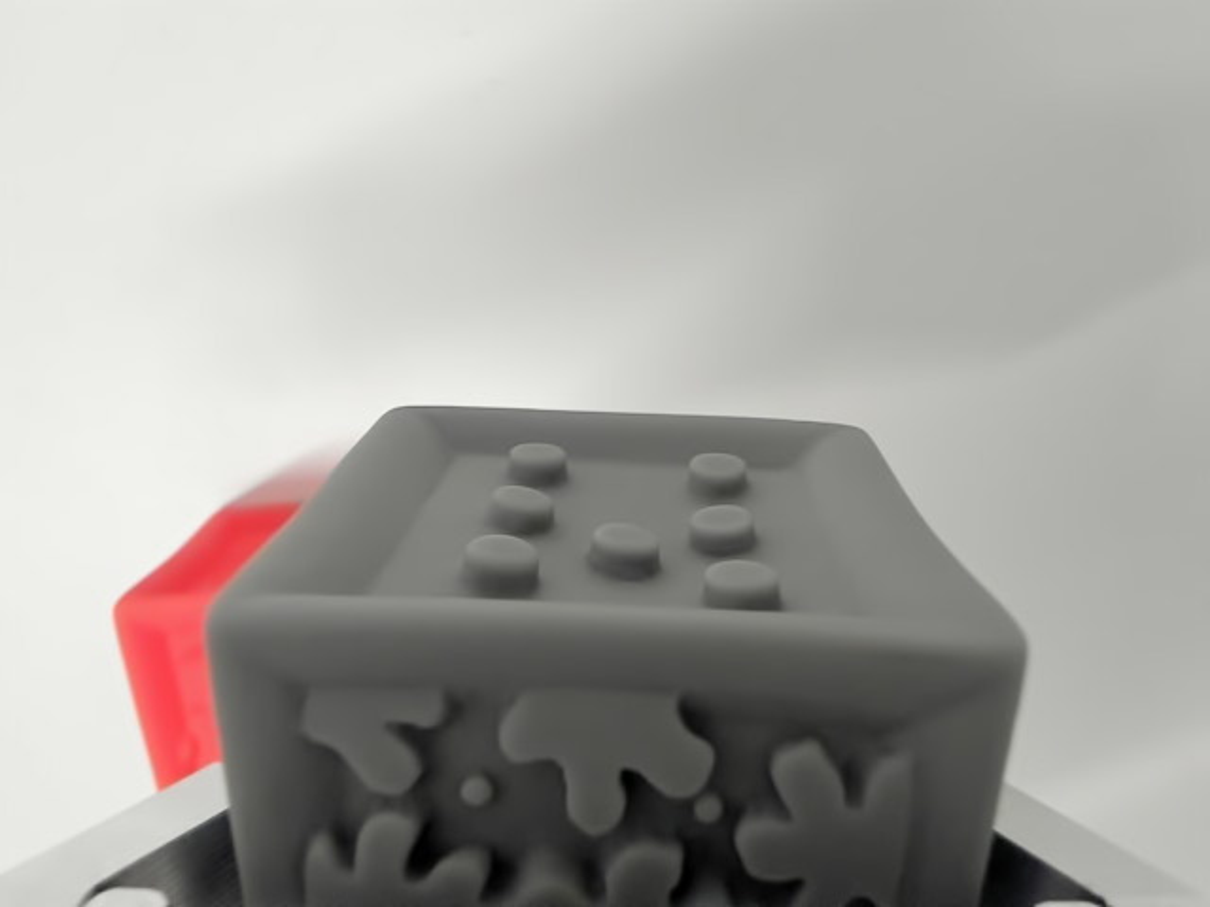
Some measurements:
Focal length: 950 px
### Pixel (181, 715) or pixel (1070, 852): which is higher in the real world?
Pixel (1070, 852)

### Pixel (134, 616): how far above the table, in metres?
0.054 m

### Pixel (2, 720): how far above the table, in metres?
0.000 m

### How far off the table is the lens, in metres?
0.219 m

